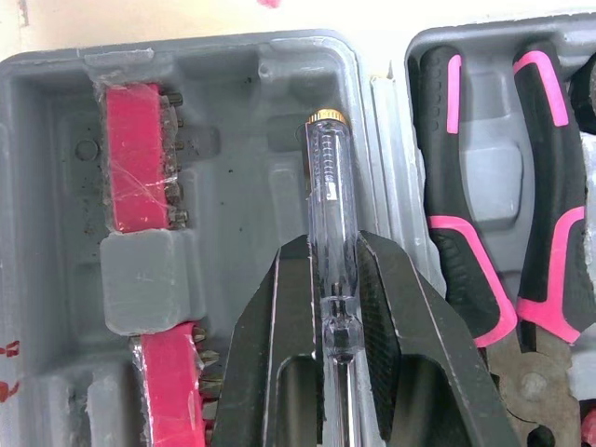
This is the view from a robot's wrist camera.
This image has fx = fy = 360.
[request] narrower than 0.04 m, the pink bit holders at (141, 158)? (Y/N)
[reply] Y
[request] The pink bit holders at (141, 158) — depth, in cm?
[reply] ~11.1 cm
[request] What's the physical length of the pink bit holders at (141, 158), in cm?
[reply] ~4.6 cm
